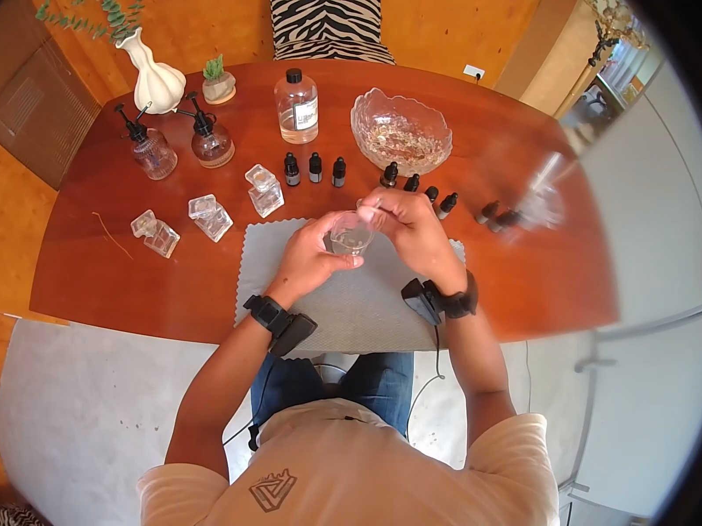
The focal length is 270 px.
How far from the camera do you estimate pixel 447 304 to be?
309 mm

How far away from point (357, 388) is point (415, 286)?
406 millimetres

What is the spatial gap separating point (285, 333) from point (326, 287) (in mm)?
98

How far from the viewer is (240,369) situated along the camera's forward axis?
0.312 metres

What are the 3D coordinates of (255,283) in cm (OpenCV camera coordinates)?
(-14.7, 3.2, 40.1)

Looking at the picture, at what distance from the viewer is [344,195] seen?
0.471 meters

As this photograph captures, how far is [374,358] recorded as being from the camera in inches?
27.81

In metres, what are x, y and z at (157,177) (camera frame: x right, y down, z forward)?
(-0.389, -0.186, 0.432)

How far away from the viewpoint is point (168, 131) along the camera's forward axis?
0.545 m

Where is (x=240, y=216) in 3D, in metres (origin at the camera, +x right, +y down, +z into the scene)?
(-0.189, -0.083, 0.435)

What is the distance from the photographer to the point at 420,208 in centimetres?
27.6

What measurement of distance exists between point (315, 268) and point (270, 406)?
1.227ft

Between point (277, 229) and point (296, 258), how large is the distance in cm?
10.5

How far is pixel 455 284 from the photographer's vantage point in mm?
295

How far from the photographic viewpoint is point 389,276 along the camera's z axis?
0.433 m

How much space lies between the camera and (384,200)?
0.956 feet

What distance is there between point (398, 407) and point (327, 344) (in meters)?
0.322
